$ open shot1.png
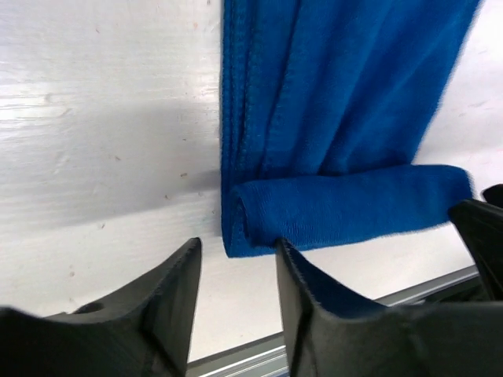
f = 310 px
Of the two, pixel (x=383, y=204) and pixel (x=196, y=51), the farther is pixel (x=383, y=204).
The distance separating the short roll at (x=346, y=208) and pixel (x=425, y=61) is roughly ninety millimetres.
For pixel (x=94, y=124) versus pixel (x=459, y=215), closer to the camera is pixel (x=94, y=124).
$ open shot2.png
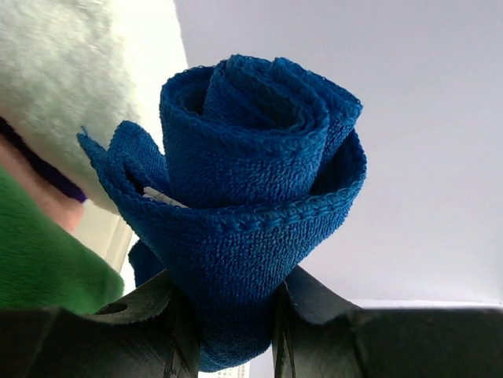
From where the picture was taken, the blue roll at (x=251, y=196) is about sixty-eight millimetres away.
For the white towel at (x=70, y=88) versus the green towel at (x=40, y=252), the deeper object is the white towel.
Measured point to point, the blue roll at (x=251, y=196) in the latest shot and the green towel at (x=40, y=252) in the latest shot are one hundred seven millimetres apart.
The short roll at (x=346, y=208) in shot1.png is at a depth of one hundred sixty-three millimetres.
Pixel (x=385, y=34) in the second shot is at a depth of two hundred eighty millimetres.
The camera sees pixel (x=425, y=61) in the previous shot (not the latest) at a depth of one hundred sixty-three millimetres.
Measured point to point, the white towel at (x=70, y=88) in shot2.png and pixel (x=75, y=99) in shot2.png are six millimetres apart.
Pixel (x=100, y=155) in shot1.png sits one hundred forty millimetres from the camera.
